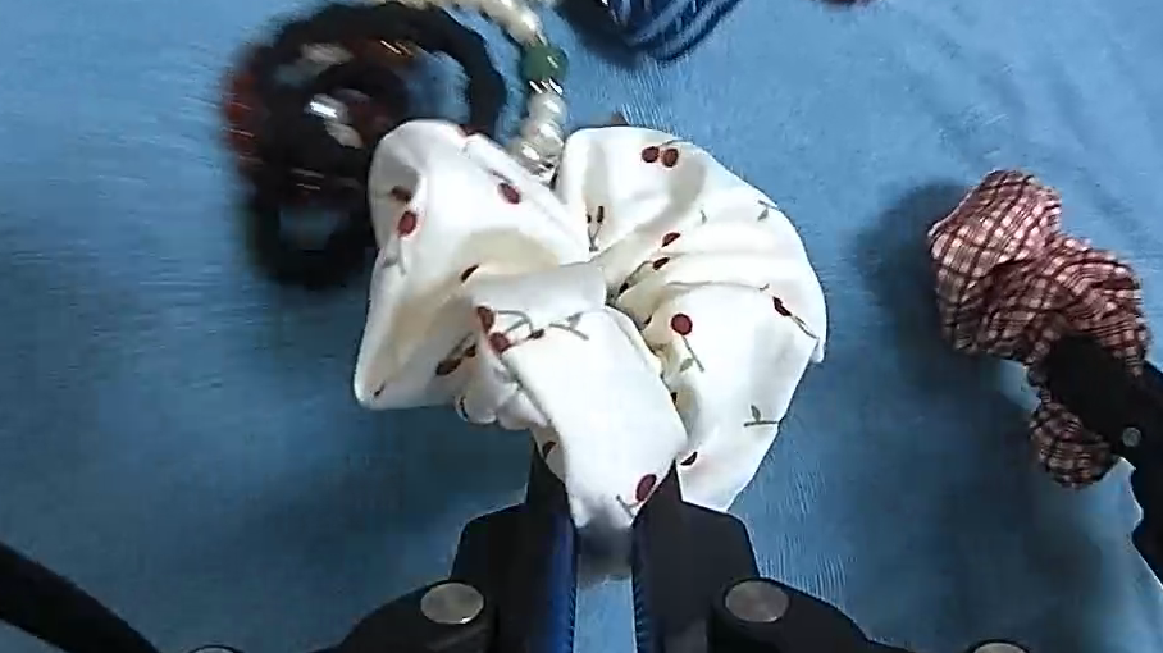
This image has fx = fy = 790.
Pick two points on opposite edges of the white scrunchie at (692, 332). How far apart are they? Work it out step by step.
Real span: about 7.4 cm
Edges: (369, 310), (823, 346)
Span in the image = sqrt((823 - 369)^2 + (346 - 310)^2) = 455 px
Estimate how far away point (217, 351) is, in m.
0.148
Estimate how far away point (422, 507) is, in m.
0.150
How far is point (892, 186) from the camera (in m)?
0.240
